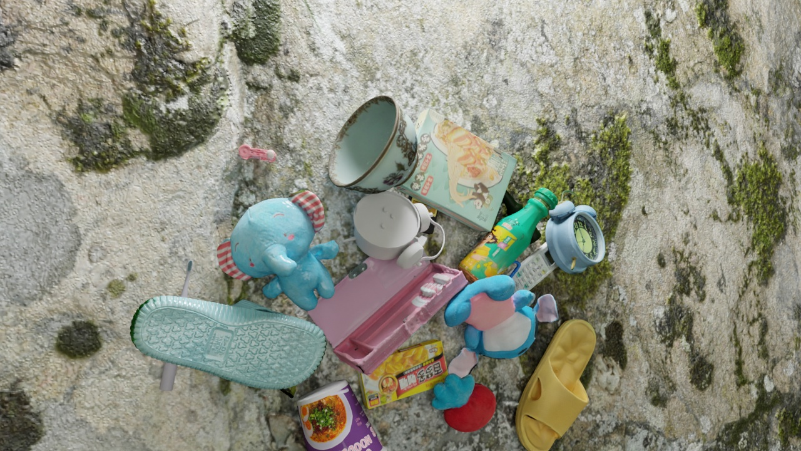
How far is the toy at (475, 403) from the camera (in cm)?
97.5
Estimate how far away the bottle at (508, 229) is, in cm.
101.2
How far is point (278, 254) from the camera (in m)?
0.79
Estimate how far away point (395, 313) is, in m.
0.86
